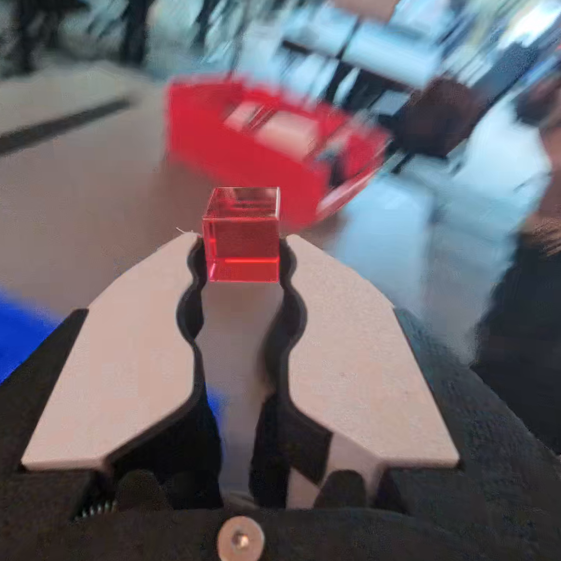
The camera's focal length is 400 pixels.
### When you look at this photo, can you tell me which of the two, pixel (518, 24) or pixel (81, 462), is positioned farther away from the camera that took it?
Pixel (518, 24).

### Camera-to-pixel (253, 370) range?
Approx. 0.36 m.

### the depth at pixel (274, 80)?
Approx. 3.99 m.

### What depth does the camera see pixel (468, 35) at?
Approx. 4.08 m.

### Compute the norm of the vector from pixel (274, 80) to pixel (130, 39).
Approx. 1.52 m.

### How distant is pixel (81, 462) from pixel (253, 370)?
Approx. 0.30 m.

### Pixel (143, 267) or pixel (130, 39), farther from camera?
Pixel (130, 39).

### Find the distance between pixel (143, 267) and pixel (468, 35).
Approx. 5.03 m.

